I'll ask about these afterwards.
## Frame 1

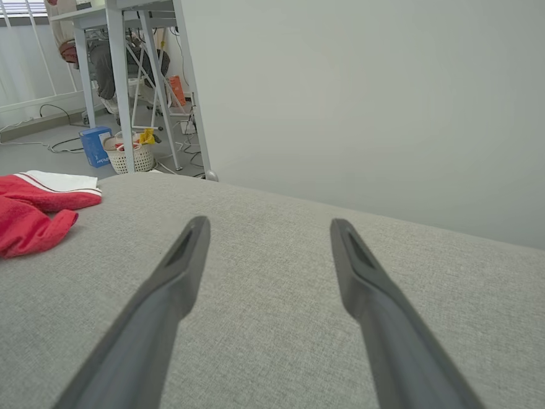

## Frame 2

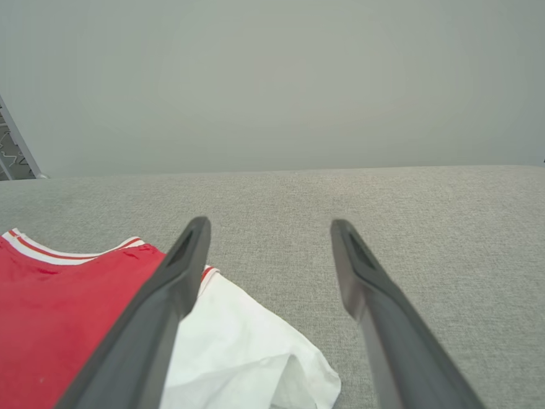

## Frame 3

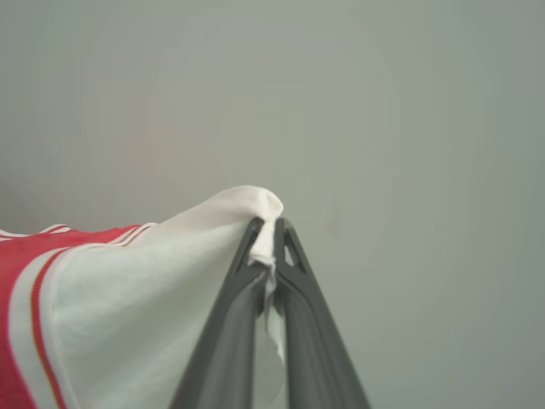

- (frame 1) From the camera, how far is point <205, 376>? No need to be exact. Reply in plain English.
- The z-distance from the camera to point <205, 376> is 20 centimeters.
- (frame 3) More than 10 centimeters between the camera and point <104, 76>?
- Yep
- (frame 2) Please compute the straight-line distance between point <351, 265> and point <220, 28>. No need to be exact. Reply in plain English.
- The distance from point <351, 265> to point <220, 28> is 55 centimeters.
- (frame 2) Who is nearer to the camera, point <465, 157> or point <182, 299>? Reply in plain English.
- Of point <465, 157> and point <182, 299>, nearest the camera position is point <182, 299>.
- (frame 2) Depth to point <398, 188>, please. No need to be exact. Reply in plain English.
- The range from the camera to point <398, 188> is 36 centimeters.
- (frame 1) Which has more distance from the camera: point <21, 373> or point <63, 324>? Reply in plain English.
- Of point <63, 324> and point <21, 373>, the one sitting further away is point <63, 324>.
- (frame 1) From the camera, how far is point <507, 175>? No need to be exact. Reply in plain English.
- The distance from the camera to point <507, 175> comes out to 46 centimeters.
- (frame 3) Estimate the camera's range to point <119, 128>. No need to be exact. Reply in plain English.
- Relative to the camera, point <119, 128> sits at a depth of 31 centimeters.
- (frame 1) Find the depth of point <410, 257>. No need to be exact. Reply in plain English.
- The distance from the camera to point <410, 257> comes out to 30 centimeters.
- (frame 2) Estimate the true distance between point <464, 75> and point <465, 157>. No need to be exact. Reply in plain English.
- Going straight from point <464, 75> to point <465, 157> covers 15 centimeters.
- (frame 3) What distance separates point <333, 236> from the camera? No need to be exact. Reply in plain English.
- Measured from the camera, point <333, 236> is 33 centimeters away.
